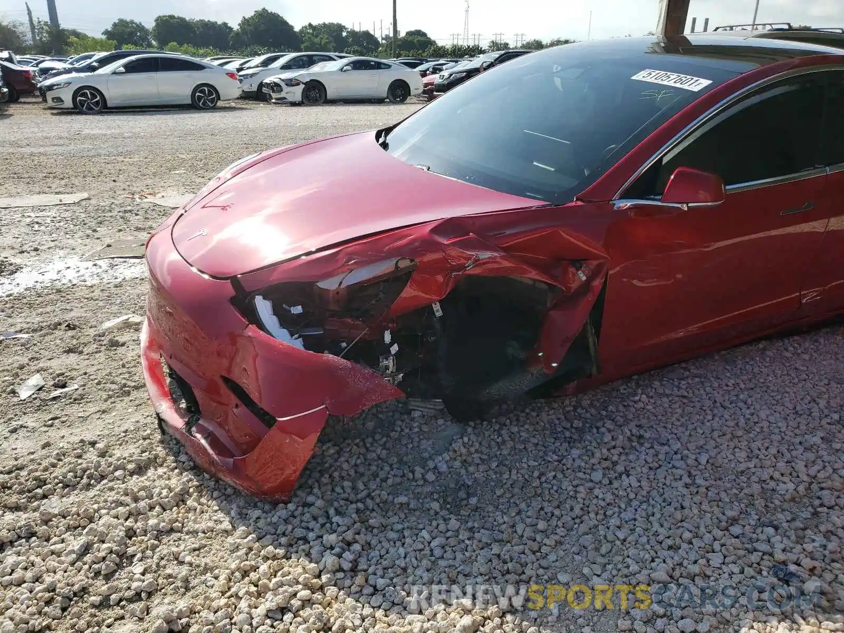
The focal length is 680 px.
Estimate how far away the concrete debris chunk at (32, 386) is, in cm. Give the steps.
Opposite edges: (18, 395), (42, 377)
True size ≈ 14.6 cm
Size in pixels = √((42 - 18)² + (395 - 377)²) = 30 px
Distance from the camera = focal length · true size / size in pixels = 680 · 14.6 / 30 = 330.9 cm
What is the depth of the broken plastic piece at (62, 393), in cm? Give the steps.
Opposite edges: (46, 399), (78, 386)
True size ≈ 16.5 cm
Size in pixels = √((78 - 46)² + (399 - 386)²) = 35 px
Distance from the camera = focal length · true size / size in pixels = 680 · 16.5 / 35 = 320.6 cm
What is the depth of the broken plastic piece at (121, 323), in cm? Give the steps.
Opposite edges: (99, 327), (143, 318)
True size ≈ 25.7 cm
Size in pixels = √((143 - 99)² + (327 - 318)²) = 45 px
Distance from the camera = focal length · true size / size in pixels = 680 · 25.7 / 45 = 388.4 cm
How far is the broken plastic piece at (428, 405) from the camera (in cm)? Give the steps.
Opposite edges: (408, 406), (444, 407)
True size ≈ 16.7 cm
Size in pixels = √((444 - 408)² + (407 - 406)²) = 36 px
Distance from the camera = focal length · true size / size in pixels = 680 · 16.7 / 36 = 315.4 cm
